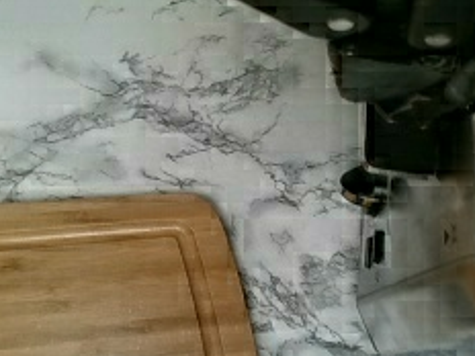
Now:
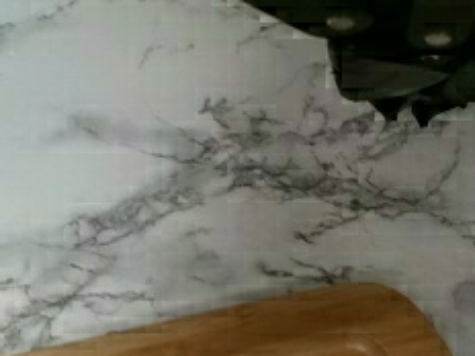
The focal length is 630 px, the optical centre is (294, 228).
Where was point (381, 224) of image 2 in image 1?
[219, 156]
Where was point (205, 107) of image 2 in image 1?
[124, 58]
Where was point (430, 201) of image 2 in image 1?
[253, 146]
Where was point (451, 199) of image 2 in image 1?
[265, 147]
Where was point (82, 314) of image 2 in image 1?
[35, 182]
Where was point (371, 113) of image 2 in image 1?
[230, 80]
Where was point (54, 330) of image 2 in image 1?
[18, 189]
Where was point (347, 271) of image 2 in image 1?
[192, 182]
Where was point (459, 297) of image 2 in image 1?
[252, 207]
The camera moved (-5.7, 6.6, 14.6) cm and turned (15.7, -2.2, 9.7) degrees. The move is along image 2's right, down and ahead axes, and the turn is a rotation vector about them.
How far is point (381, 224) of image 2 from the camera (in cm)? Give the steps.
In image 1: (219, 156)
Lens distortion: small
Corrected for the turn = (219, 156) rotated by (-15.7, 2.2, -9.7) degrees = (247, 341)
Disparity in x = 247 - 381 = -134 px
Pixels from centre = 247 - 294 = -47 px
Depth = (focal length × move right - pixels from centre × move ahead) / disparity = (630 × (-5.7) - (-47) × 14.6) / (-134) = (-3591 - (-686.2)) / (-134) = -2904.8 / (-134) = 21.7 cm
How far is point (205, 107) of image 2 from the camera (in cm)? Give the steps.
In image 1: (124, 58)
Lens distortion: small
Corrected for the turn = (124, 58) rotated by (-15.7, 2.2, -9.7) degrees = (143, 262)
Disparity in y = 262 - 107 = 155 px
Pixels from centre = 262 - 228 = 34 px
Depth = (focal length × move down - pixels from centre × move ahead) / disparity = (630 × 6.6 - 34 × 14.6) / 155 = (4158 - 496.4) / 155 = 3661.6 / 155 = 23.6 cm
